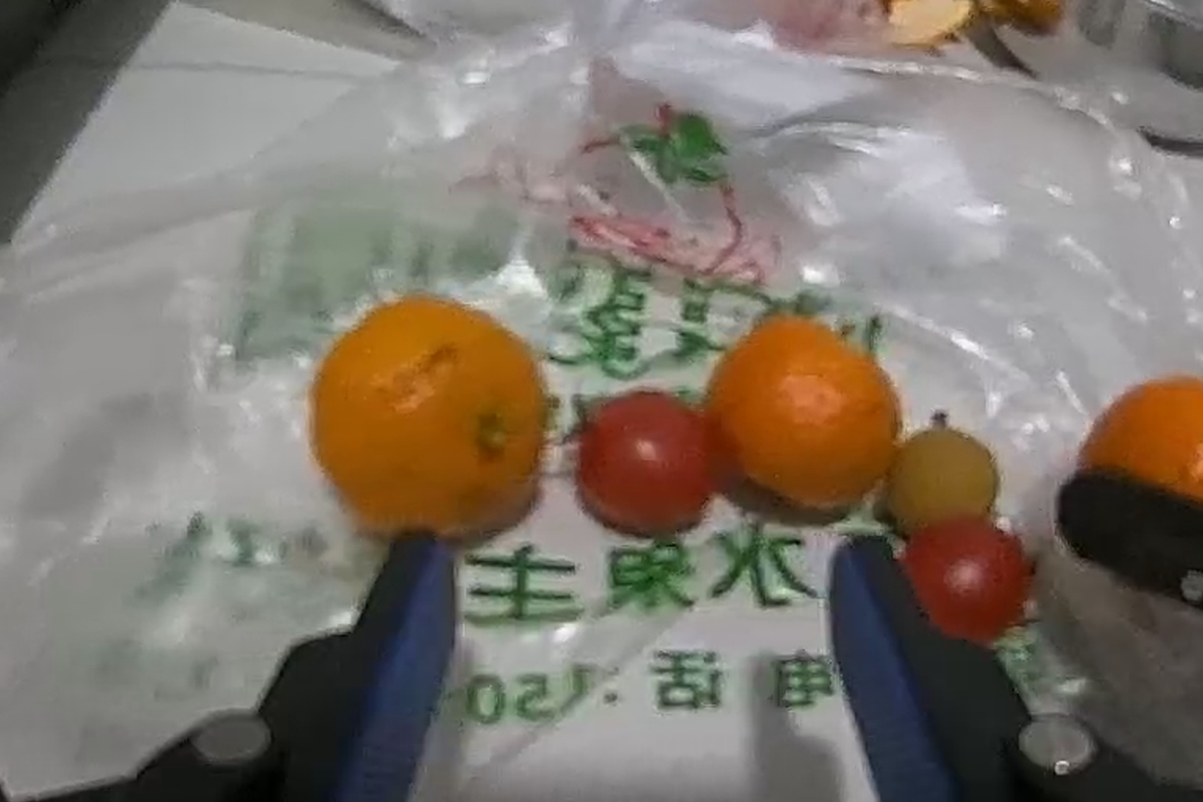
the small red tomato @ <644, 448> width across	27mm.
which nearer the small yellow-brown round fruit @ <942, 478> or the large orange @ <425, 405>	The large orange.
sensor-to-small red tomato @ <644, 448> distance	182mm.
